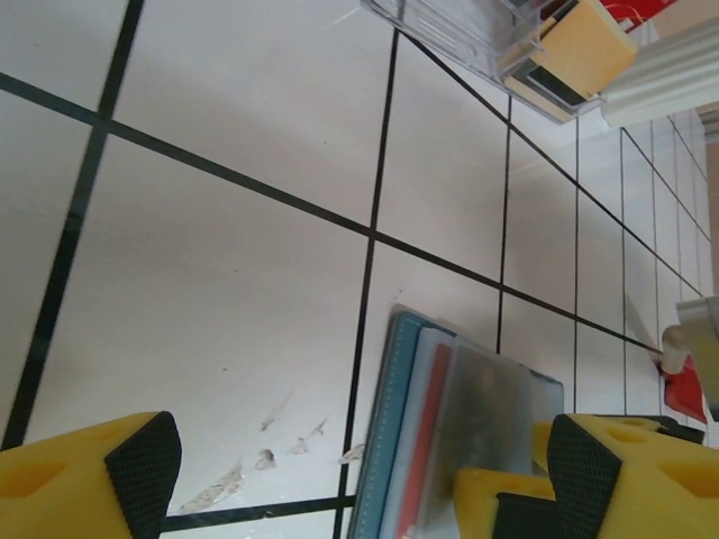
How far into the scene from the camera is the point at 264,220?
14.5cm

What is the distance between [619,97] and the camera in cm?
36.6

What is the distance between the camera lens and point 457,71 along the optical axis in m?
0.231

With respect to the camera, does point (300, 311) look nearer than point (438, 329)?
Yes

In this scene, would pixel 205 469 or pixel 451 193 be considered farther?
pixel 451 193

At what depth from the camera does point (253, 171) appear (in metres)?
0.144

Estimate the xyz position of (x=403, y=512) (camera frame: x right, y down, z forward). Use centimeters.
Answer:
(1.8, 9.1, 16.7)

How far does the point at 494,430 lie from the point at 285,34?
7.33 inches

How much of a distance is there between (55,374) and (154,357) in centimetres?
2.2

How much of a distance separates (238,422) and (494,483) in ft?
0.316

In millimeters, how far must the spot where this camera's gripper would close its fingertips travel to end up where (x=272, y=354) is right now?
58

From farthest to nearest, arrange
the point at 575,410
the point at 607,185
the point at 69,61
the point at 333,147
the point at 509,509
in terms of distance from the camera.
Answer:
1. the point at 607,185
2. the point at 575,410
3. the point at 333,147
4. the point at 509,509
5. the point at 69,61

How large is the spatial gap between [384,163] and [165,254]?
10.0 cm

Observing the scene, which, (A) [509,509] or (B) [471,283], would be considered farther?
(B) [471,283]

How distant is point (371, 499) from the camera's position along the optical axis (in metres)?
0.161

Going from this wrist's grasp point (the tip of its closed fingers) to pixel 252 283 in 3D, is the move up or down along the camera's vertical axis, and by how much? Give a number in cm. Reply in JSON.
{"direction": "up", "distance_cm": 3.1}

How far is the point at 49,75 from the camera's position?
0.354 ft

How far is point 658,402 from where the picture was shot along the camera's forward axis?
42.0cm

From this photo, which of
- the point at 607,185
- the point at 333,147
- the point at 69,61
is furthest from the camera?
the point at 607,185

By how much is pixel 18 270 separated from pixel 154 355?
0.037 m

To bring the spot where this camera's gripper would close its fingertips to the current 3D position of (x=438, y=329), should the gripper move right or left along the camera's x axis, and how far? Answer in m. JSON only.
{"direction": "right", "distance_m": 0.035}

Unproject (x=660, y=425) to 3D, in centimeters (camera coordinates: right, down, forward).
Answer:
(13.8, 7.0, 20.1)

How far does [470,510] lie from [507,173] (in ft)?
0.588

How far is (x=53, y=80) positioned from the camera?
108mm

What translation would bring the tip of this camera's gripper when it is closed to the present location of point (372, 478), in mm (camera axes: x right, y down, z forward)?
(4, 42, 69)

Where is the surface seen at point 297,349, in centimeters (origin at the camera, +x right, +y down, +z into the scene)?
(-2.0, 2.6, 15.0)

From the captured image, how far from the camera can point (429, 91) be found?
213 mm
